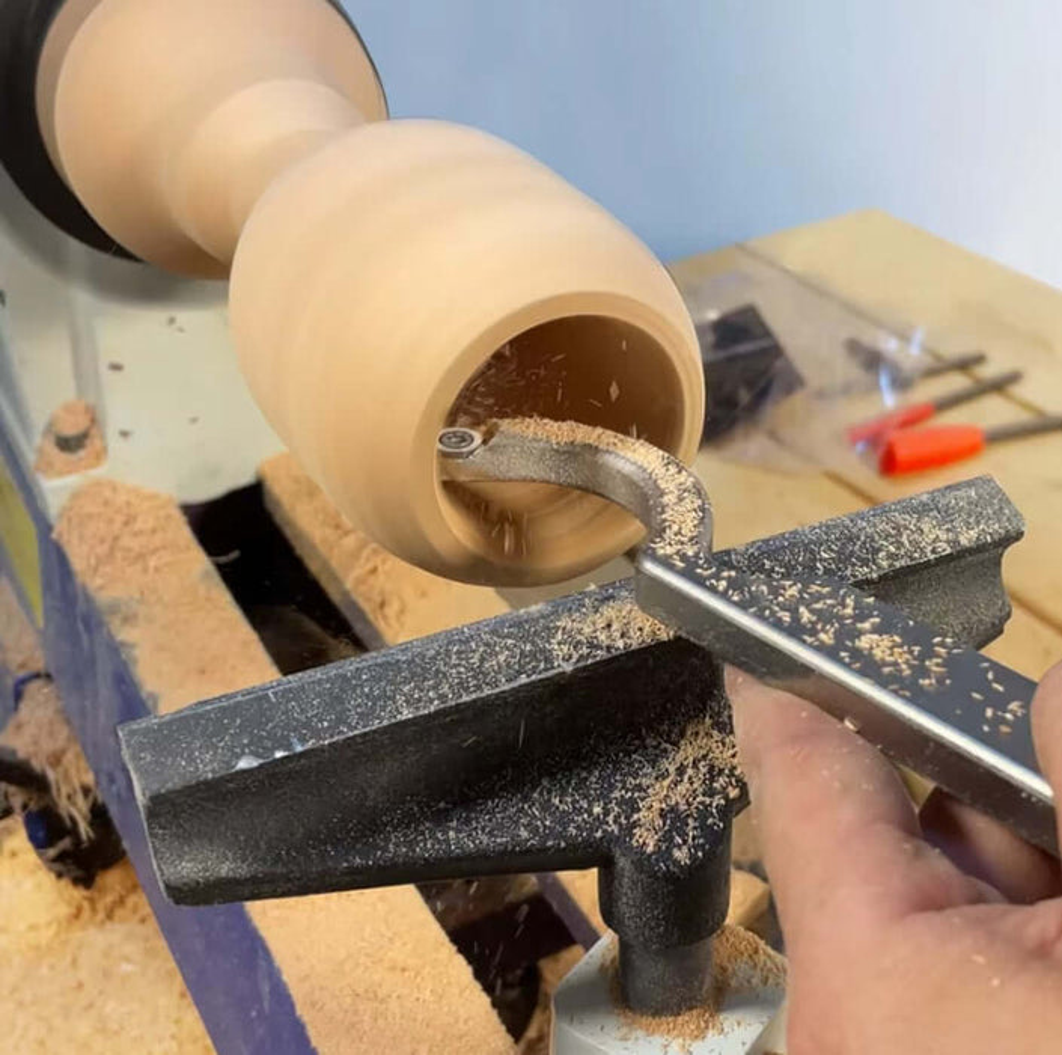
Which is farther out, the clear plastic bag or the spot at pixel [44, 296]?
Answer: clear plastic bag
Please verify whether the lens is less than 23 inches from the spot at pixel [630, 134]. Answer yes or no.
Answer: no
Tell me if the spot at pixel [219, 742] is beyond 13 inches from the camera. Answer yes or no.
Answer: yes
Does the spot at pixel [404, 466] sit beyond the 10 inches mark from the camera? Answer yes or no.
Answer: yes
